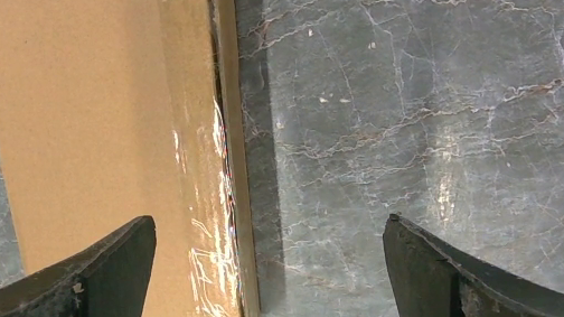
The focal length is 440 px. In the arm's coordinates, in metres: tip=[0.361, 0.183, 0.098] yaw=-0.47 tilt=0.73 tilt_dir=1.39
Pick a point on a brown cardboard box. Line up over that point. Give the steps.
Brown cardboard box: at (105, 45)
Spot straight below the gripper: (307, 179)
Error right in the image ~ -0.088 m
Error up in the image ~ 0.067 m
Image right, in the arm's axes = (cos(yaw), sin(yaw)) = (cos(-0.47), sin(-0.47)) = (0.892, -0.453)
Image up, in the arm's axes = (-sin(yaw), cos(yaw)) = (0.453, 0.892)
Move = error right * image right + error up * image up = -0.088 * (0.892, -0.453) + 0.067 * (0.453, 0.892) = (-0.048, 0.100) m
New position = tip + move = (0.361, 0.183) + (-0.048, 0.100) = (0.313, 0.283) m
Length of the move = sqrt((-0.048)**2 + 0.100**2) = 0.111 m
Lined up to begin with (within 0.02 m)? 0.111 >= 0.02, so no
